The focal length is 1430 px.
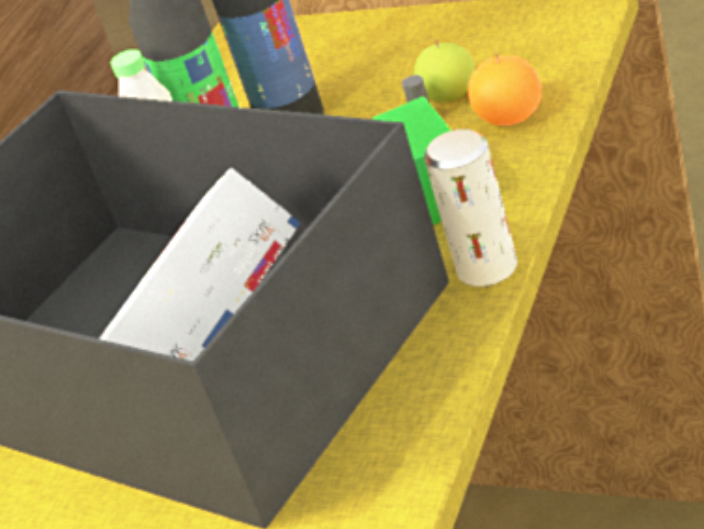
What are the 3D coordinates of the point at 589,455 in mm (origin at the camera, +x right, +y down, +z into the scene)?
(349, 281, 2153)

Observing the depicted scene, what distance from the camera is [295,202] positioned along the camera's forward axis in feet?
4.273

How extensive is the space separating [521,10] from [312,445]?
69.0 cm

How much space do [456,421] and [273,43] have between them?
0.516m

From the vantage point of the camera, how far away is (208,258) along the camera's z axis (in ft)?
3.873

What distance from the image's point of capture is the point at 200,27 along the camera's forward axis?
1.421 meters

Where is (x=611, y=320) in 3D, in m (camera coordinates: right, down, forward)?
(0.349, 0.075, 1.967)

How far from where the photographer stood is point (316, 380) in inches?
44.00

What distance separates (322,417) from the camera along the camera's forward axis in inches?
44.54

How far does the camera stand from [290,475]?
3.629ft

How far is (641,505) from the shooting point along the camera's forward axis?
2164 millimetres

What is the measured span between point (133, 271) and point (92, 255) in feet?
0.224

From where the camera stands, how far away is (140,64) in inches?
55.00

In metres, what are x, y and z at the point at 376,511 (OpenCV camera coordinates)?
(0.018, 0.184, 1.075)

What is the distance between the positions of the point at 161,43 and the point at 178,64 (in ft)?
0.091

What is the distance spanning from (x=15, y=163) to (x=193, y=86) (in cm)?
20.1

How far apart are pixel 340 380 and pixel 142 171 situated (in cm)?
36.6

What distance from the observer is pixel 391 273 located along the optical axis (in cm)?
118.7
